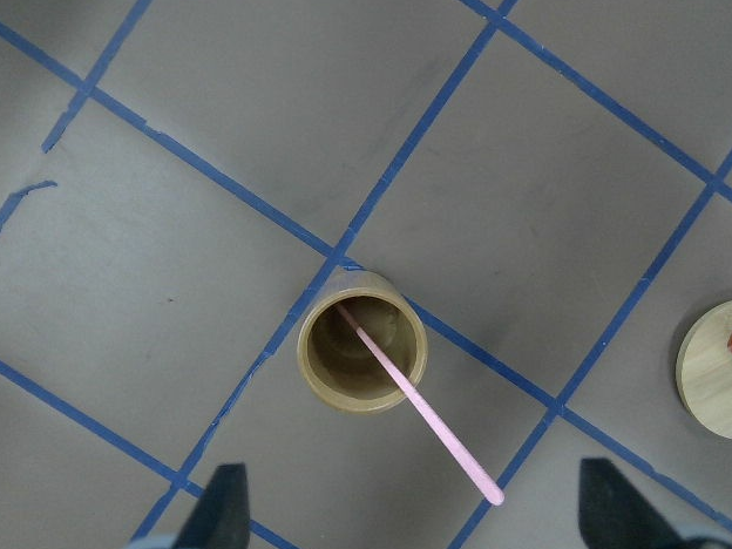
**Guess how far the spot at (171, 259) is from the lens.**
It's 46.3 centimetres away.

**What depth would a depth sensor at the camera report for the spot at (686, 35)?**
I'd say 45.8 centimetres.

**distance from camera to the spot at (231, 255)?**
The camera is 46.4 centimetres from the spot at (231, 255).

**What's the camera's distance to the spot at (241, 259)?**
That's 46.5 centimetres.

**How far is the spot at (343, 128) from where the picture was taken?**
Depth: 45.7 centimetres.

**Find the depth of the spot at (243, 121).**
Estimated at 45.5 centimetres.

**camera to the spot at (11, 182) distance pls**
Looks like 45.4 centimetres.

